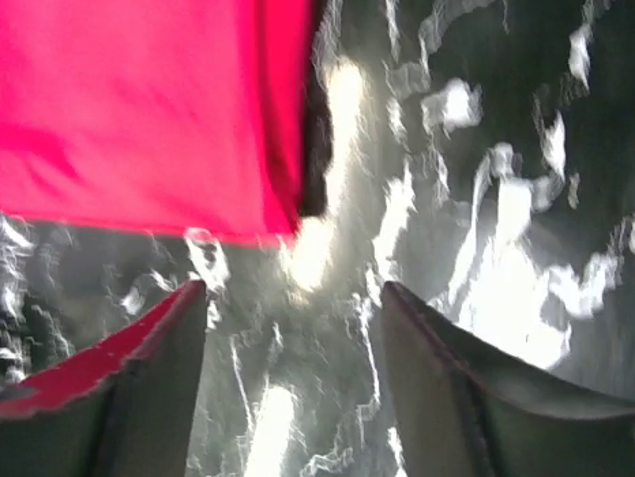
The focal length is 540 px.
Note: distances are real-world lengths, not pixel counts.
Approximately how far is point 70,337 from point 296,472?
0.600 ft

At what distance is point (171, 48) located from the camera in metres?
0.23

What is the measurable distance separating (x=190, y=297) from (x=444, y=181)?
138 mm

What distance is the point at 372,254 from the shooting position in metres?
0.26

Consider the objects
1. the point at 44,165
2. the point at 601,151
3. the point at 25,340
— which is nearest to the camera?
the point at 601,151

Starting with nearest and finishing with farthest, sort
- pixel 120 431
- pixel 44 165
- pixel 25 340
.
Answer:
pixel 120 431 → pixel 44 165 → pixel 25 340

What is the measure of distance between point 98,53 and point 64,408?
22.9 cm

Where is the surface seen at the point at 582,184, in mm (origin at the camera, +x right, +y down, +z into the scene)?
(103, -21, 209)

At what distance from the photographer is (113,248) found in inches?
12.87

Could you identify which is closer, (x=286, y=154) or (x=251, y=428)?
(x=286, y=154)

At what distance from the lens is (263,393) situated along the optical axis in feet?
1.01

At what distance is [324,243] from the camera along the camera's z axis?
264 mm

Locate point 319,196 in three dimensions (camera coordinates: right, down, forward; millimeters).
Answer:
(1, -20, 257)

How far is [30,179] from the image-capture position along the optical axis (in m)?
0.30

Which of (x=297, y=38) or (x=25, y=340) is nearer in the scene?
(x=297, y=38)

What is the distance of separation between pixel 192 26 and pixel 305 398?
198mm

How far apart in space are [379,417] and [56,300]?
0.23 m

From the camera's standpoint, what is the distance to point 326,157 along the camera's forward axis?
25.0cm

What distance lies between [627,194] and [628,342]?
61 millimetres

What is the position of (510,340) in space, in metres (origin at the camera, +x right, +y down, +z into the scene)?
(0.085, 0.045, 0.239)

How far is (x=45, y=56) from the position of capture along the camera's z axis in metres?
0.27

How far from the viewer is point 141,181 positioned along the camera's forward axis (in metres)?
0.26

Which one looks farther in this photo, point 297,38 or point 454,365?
point 297,38
